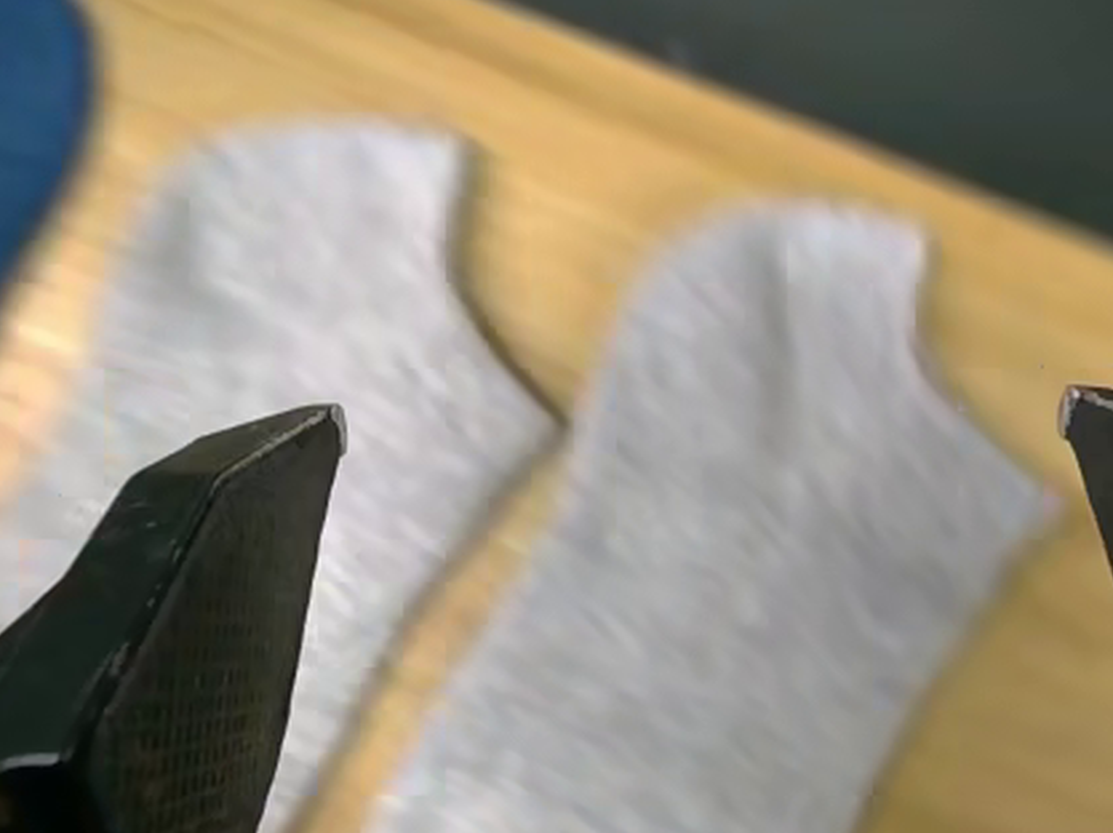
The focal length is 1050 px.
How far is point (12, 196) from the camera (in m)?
0.22
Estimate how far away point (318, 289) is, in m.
0.22
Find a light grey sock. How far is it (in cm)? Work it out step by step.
Pixel: (636, 778)
Opposite edges: (539, 551), (897, 731)
Size in the image = sqrt((897 - 539)^2 + (731 - 551)^2) = 401 px
Physical size: about 7.9 cm
Distance from the camera = focal length * physical size / size in the image = 1050 * 7.9 / 401 = 20.7 cm
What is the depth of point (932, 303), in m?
0.22
